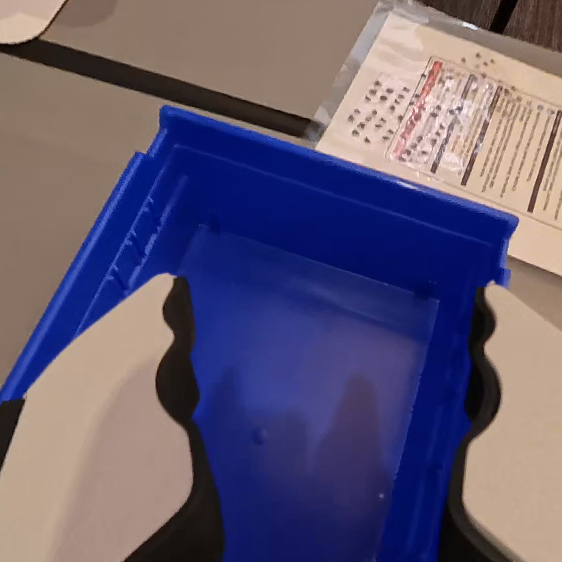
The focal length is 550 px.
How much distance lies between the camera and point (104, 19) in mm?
499

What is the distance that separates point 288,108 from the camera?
464mm

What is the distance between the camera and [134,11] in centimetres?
50.4

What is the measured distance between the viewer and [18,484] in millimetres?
75

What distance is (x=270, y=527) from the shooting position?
0.32 m
